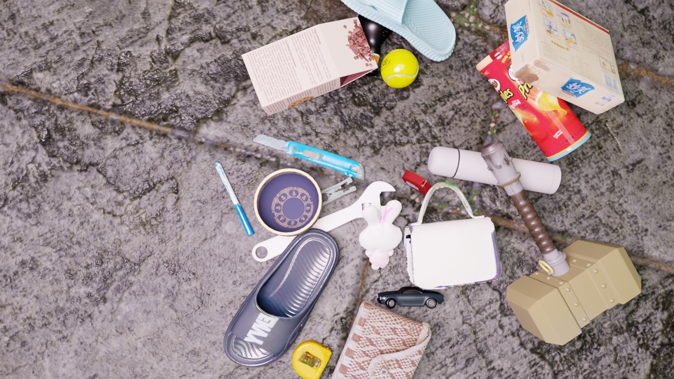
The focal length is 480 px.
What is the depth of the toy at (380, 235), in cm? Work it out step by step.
Edge pixels: (375, 206), (375, 270)
Real size across the line of sight: about 10.9 cm
Apparent size = 270 - 206 = 64 px
Distance = focal length * real size / apparent size = 480 * 10.9 / 64 = 81.8 cm
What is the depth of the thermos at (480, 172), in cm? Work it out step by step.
Edge pixels: (428, 159), (561, 180)
Real size across the line of sight: about 23.6 cm
Apparent size = sqrt((561 - 428)^2 + (180 - 159)^2) = 135 px
Distance = focal length * real size / apparent size = 480 * 23.6 / 135 = 83.9 cm
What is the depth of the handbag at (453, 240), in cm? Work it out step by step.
Edge pixels: (443, 182), (443, 288)
Real size across the line of sight: about 18.2 cm
Apparent size = 288 - 182 = 106 px
Distance = focal length * real size / apparent size = 480 * 18.2 / 106 = 82.4 cm
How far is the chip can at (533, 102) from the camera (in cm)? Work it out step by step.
Edge pixels: (493, 50), (572, 151)
Real size across the line of sight: about 22.4 cm
Apparent size = sqrt((572 - 493)^2 + (151 - 50)^2) = 128 px
Distance = focal length * real size / apparent size = 480 * 22.4 / 128 = 84.0 cm
